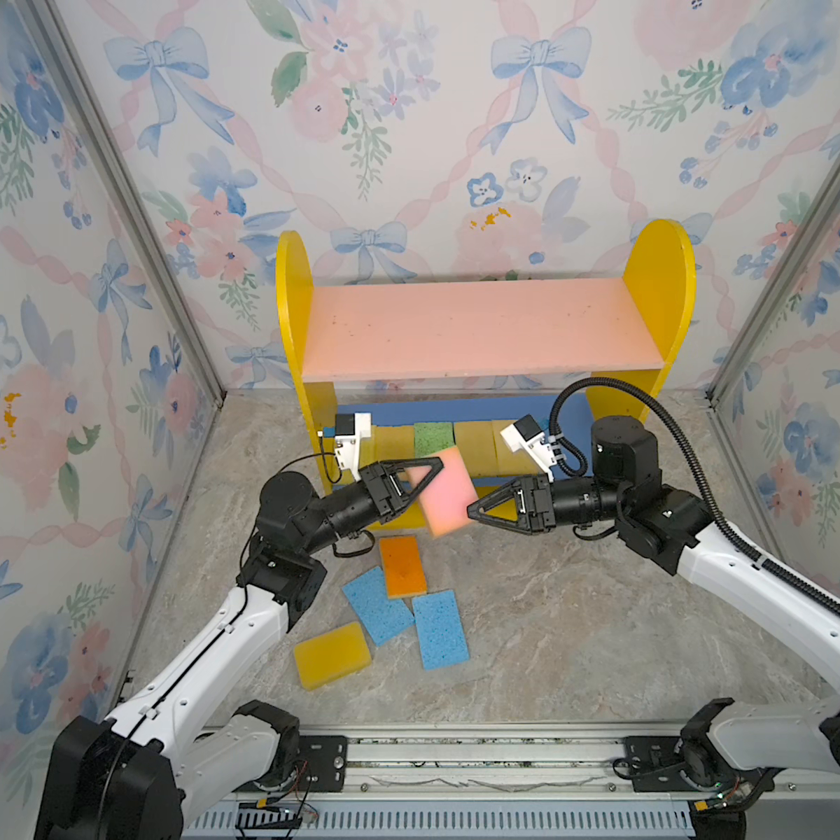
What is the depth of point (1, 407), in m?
0.634
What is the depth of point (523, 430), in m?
0.658
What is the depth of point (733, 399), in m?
1.217
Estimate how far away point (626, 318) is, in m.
0.769
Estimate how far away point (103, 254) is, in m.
0.860
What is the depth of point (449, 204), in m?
0.929
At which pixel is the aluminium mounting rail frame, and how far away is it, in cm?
(394, 773), 75.7 cm
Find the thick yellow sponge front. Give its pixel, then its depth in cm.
(325, 658), 84.2 cm
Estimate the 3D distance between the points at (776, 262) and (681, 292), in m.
0.529
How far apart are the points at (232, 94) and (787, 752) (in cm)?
112.6
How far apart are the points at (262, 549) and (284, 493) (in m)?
0.099
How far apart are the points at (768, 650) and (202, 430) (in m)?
1.208
